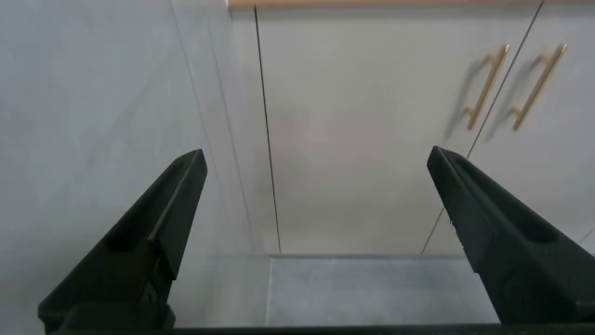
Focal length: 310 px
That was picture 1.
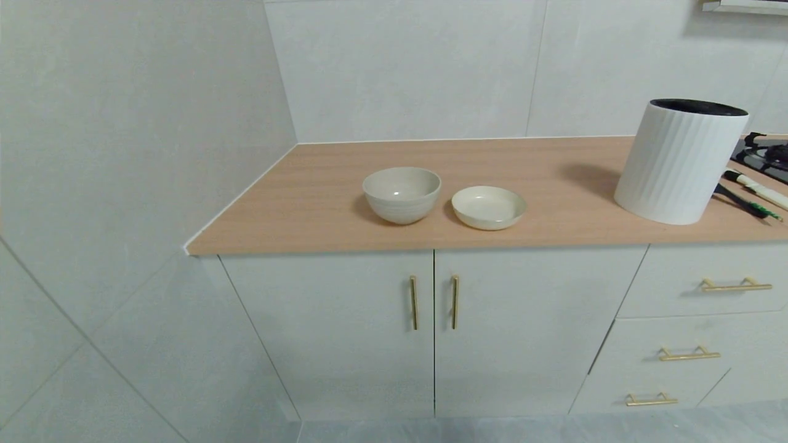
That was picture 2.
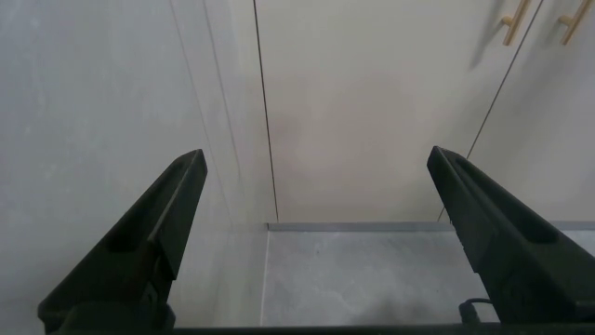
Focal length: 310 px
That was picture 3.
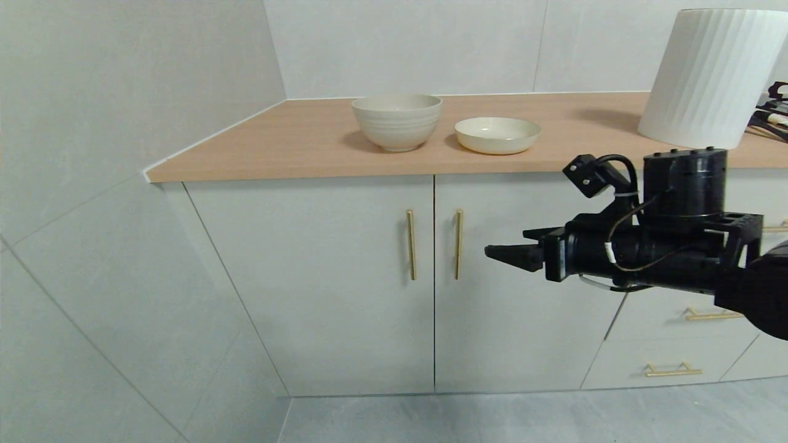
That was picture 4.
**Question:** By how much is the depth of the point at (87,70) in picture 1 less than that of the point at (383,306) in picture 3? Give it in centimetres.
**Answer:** 54.8 cm

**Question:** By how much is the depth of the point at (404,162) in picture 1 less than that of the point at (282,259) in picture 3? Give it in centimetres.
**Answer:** 17.9 cm

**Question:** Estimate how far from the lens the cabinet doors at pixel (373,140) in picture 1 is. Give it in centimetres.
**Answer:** 55.7 cm

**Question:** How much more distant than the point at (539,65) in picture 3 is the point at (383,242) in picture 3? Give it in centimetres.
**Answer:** 35.4 cm

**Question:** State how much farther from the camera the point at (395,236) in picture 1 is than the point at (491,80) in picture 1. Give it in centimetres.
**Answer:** 33.7 cm

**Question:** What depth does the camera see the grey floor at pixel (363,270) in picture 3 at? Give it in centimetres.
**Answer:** 76.8 cm

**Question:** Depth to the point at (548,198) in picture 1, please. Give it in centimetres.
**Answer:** 68.6 cm

